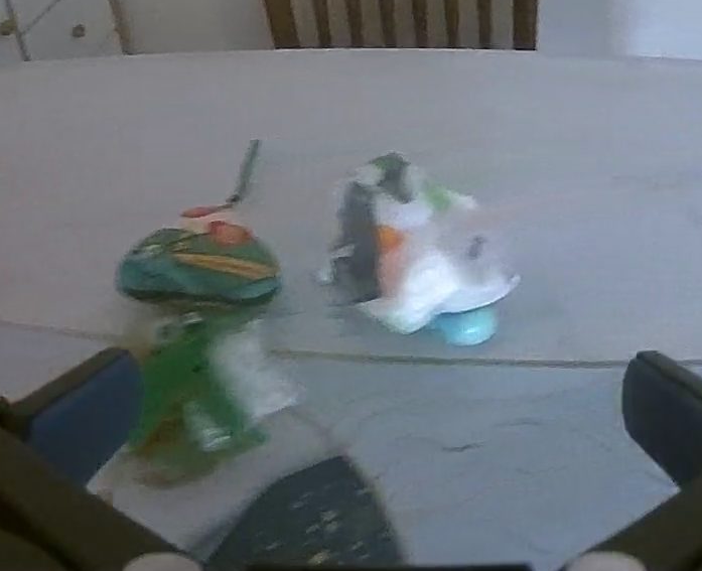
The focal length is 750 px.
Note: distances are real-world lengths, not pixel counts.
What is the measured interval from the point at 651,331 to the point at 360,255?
13.9 cm

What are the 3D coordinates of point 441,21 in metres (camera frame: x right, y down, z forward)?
(0.142, -0.414, 1.124)

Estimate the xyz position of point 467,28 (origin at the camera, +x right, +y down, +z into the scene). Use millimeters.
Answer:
(183, -402, 1121)

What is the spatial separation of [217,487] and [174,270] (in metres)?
0.108

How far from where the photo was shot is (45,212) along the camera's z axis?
0.457 meters

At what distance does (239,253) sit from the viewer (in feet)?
1.168

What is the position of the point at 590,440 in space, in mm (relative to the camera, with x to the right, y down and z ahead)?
(97, 66, 293)

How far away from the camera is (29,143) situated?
20.62 inches

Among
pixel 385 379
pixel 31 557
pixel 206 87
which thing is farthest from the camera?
pixel 206 87

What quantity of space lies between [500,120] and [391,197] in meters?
0.178

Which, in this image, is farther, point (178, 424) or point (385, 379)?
point (385, 379)

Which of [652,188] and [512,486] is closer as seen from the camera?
[512,486]

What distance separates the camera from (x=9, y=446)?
8.1 cm

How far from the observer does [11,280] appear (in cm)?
41.3

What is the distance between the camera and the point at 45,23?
3.415 feet

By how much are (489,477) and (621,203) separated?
18.2cm

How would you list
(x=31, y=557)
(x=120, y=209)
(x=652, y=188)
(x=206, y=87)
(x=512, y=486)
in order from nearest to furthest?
(x=31, y=557)
(x=512, y=486)
(x=652, y=188)
(x=120, y=209)
(x=206, y=87)

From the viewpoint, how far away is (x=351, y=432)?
1.032 ft

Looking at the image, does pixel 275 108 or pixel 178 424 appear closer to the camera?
pixel 178 424

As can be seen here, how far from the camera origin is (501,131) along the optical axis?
0.451 metres

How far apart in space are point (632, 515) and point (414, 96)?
320mm

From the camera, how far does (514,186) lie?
41.3 cm

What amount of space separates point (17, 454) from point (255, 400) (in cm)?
22.6
